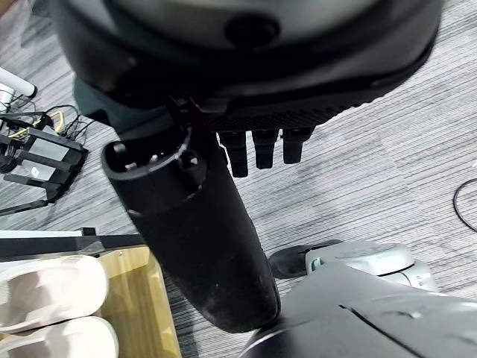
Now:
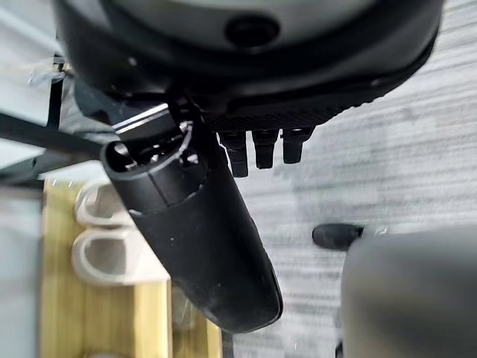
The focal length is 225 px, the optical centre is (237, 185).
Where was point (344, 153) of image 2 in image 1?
[273, 181]
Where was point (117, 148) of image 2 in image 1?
on the gripper
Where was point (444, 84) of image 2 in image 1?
hidden
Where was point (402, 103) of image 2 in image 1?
hidden
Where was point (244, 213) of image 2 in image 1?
on the gripper
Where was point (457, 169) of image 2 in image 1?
[369, 175]
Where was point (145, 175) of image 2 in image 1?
moved
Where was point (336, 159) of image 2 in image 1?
[268, 189]
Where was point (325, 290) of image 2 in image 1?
hidden
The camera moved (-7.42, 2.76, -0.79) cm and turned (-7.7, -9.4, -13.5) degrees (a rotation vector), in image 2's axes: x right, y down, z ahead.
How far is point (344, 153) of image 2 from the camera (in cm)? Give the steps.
Match in image 1: (273, 181)
Lens distortion: small
Without the rotation = (273, 181) rotated by (7.7, 9.4, 13.5) degrees = (316, 163)
Parallax in x = 316 - 344 = -28 px
Pixels from centre = 316 - 237 = 79 px
Depth = (focal length · move right - pixels from centre · move ahead) / parallax = (225 · (-7.42) - 79 · (-0.79)) / (-28) = (-1669.5 - (-62.41)) / (-28) = -1607.09 / (-28) = 57.4 cm
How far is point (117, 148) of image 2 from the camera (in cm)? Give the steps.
Match in image 1: it moves with the camera, so can't triangulate
Depth ≈ 6.3 cm
